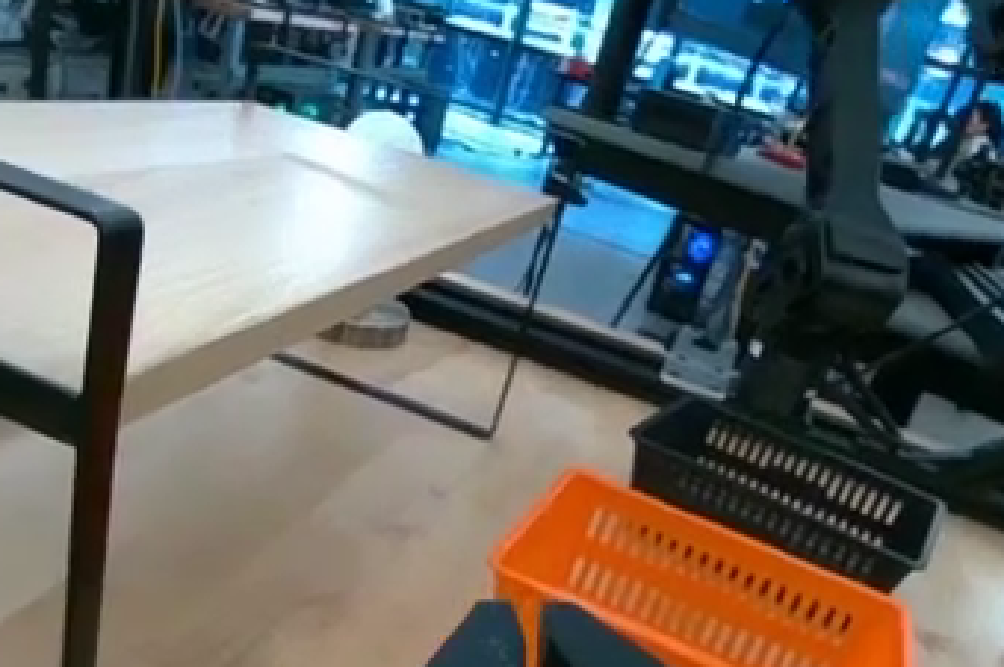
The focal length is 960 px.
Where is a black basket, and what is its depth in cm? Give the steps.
Pixel: (733, 482)
Opposite edges: (633, 428), (927, 551)
Span in the image = sqrt((927 - 633)^2 + (551 - 428)^2) = 319 px
Real span: about 16.4 cm
Distance = focal length * real span / span in the image = 960 * 16.4 / 319 = 49.4 cm
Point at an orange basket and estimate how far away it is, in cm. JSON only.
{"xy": [778, 636], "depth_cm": 41.0}
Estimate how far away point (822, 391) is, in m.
0.71
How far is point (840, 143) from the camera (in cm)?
65.7
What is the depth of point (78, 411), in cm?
17.7
